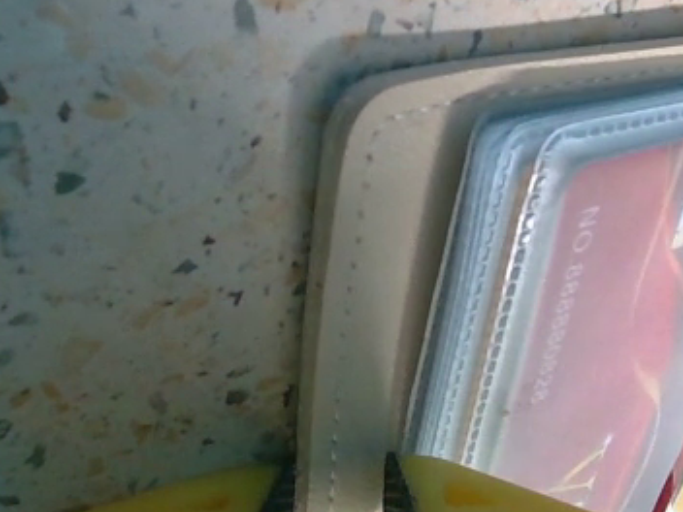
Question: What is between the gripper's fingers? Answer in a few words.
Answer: The edge of a beige stitched cover

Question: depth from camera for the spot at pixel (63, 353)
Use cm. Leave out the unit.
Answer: 6.6

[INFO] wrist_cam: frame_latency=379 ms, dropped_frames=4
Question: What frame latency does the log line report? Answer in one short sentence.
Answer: The frame latency is 379 ms.

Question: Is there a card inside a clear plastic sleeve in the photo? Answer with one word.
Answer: Yes

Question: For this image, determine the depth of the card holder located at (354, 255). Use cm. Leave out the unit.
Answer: 7.5

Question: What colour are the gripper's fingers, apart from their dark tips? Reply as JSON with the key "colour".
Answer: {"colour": "yellow"}

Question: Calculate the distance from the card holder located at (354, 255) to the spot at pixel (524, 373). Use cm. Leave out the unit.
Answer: 3.0

